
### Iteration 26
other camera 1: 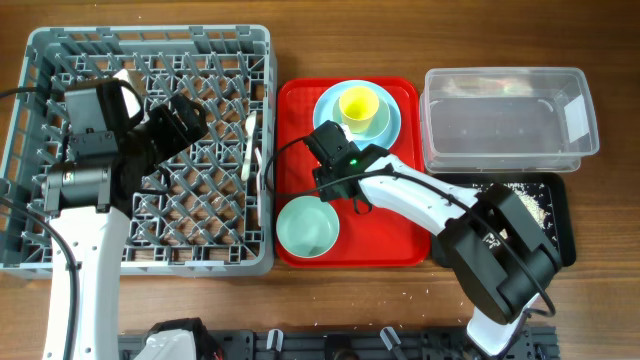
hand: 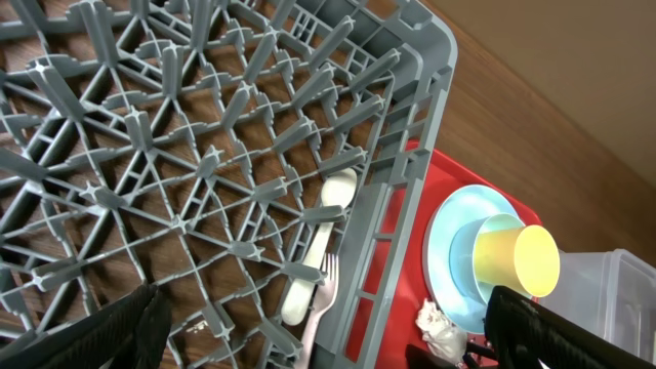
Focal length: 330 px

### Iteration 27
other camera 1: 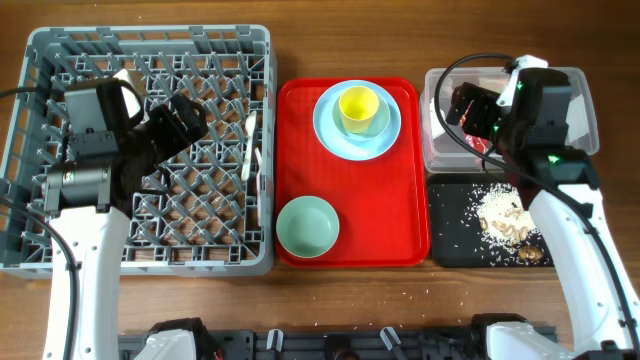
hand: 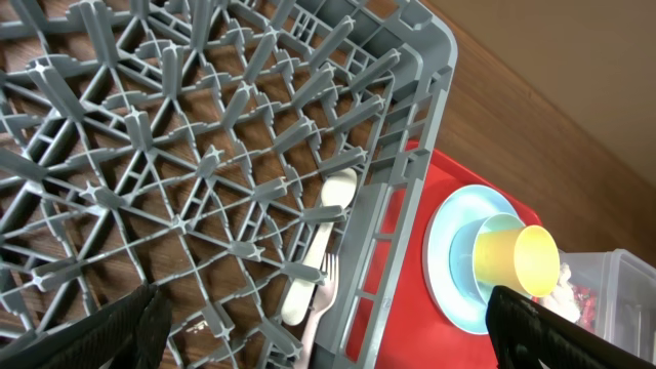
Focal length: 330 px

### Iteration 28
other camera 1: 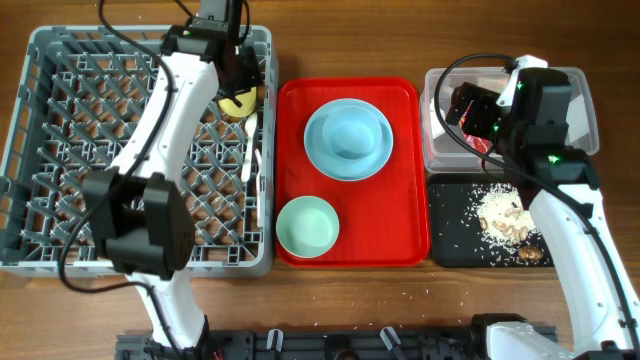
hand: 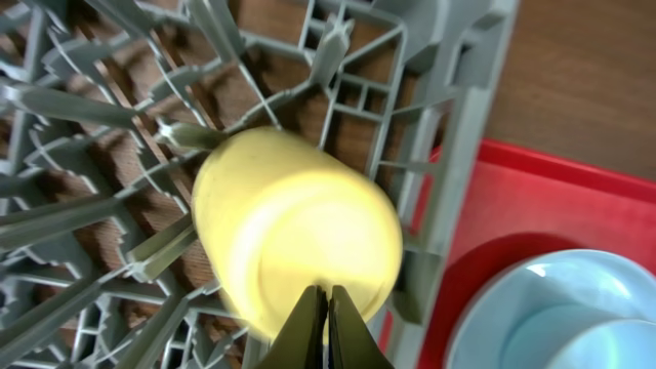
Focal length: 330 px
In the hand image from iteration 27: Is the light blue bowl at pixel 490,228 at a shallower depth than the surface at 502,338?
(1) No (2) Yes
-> 1
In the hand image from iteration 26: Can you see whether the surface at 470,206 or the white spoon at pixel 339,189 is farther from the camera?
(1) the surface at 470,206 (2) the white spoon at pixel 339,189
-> 1
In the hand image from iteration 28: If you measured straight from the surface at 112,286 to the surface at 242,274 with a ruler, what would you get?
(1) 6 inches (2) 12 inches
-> 1
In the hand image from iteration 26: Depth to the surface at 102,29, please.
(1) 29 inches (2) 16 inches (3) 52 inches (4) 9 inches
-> 4
